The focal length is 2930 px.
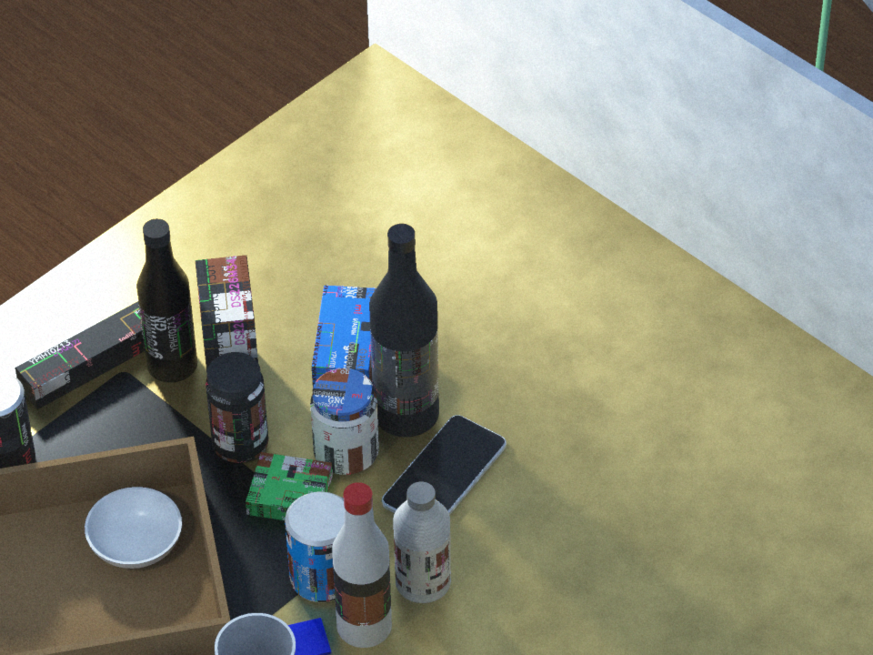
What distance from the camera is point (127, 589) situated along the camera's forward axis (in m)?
3.227

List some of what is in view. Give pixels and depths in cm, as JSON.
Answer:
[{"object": "box", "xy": [285, 483], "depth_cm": 329.4}]

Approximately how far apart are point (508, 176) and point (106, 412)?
604 mm

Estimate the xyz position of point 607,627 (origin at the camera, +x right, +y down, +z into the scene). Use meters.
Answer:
(0.186, 0.326, 3.191)

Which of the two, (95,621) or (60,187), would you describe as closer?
(95,621)

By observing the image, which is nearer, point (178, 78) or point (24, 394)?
point (24, 394)

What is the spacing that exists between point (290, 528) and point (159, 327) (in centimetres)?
34.0

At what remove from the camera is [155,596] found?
3.220 meters

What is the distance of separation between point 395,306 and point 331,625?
1.166ft

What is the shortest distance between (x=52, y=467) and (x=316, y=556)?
0.327 metres

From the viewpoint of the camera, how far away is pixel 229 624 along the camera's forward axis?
3067mm

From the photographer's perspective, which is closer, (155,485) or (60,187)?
(155,485)

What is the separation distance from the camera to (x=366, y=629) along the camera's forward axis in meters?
3.152

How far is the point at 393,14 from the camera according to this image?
373.6 centimetres

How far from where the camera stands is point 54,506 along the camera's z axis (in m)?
3.304

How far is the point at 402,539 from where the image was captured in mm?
3142

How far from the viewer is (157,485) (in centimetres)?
331.4

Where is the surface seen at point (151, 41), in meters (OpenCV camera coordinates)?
(-0.495, -0.496, 5.090)
